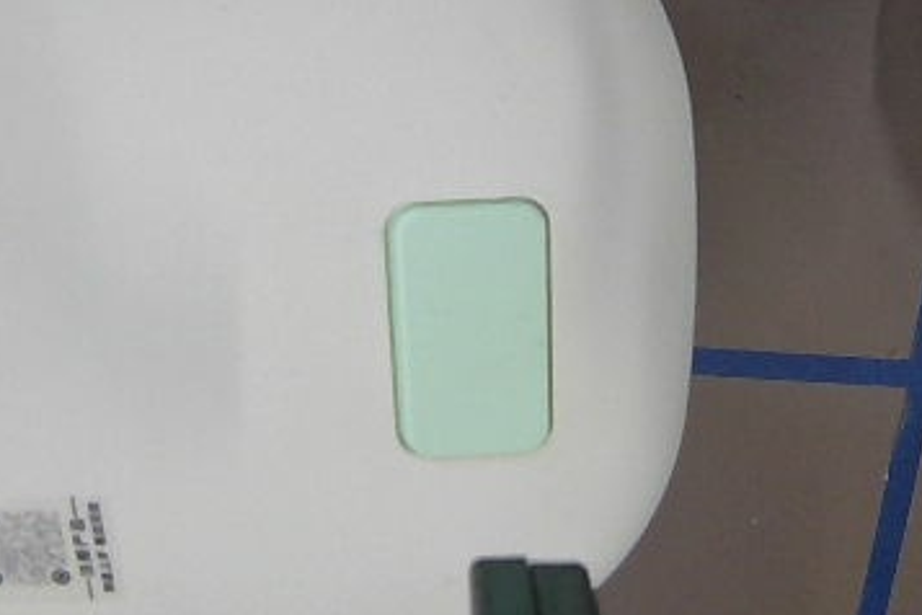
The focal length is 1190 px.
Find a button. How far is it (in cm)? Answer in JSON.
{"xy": [473, 321], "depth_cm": 19.0}
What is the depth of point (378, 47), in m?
0.179
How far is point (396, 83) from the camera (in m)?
0.180
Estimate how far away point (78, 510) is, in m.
0.202
